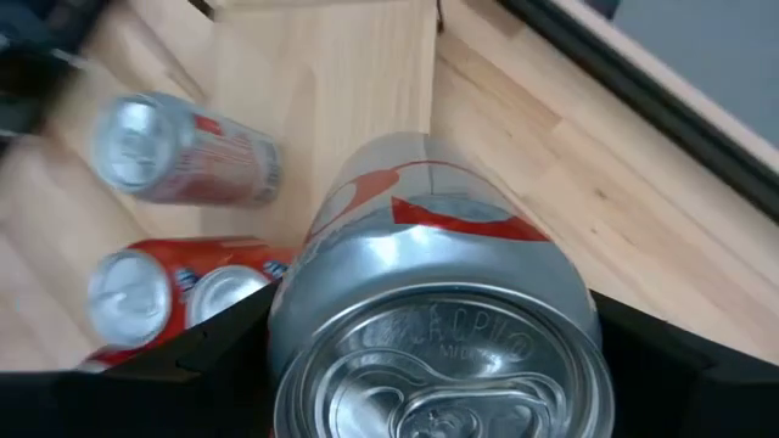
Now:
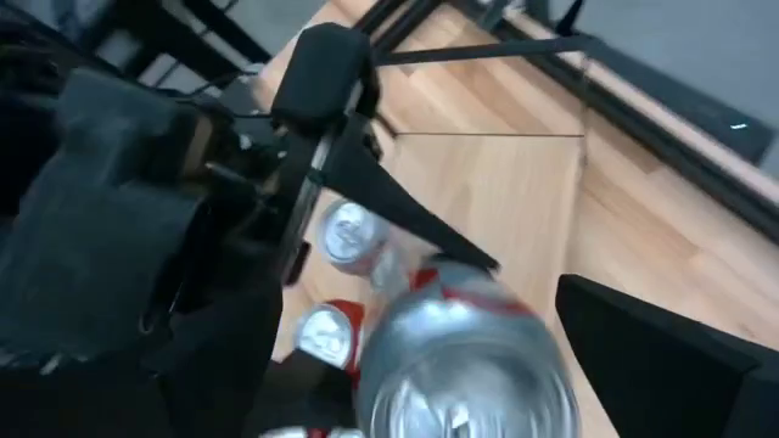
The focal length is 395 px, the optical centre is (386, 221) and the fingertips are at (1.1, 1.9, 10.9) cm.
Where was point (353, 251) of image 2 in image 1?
[150, 171]
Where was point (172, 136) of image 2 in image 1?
out of view
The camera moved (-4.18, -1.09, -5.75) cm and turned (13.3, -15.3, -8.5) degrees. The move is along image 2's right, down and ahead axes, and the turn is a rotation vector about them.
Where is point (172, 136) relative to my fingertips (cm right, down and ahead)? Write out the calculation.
In image 1: out of view, so can't triangulate
Estimated depth ~ 9.8 cm
Right of the camera = (x - centre x) * depth / focal length = (172 - 386) * 9.8 / 395 = -5.3 cm
Down from the camera = (y - centre y) * depth / focal length = (136 - 221) * 9.8 / 395 = -2.1 cm
Offset = (right, down, depth) - fingertips = (-5.3, -2.1, 9.8) - (1.1, 1.9, 10.9) = (-6.4, -4.0, -1.1) cm
Between the fingers? no
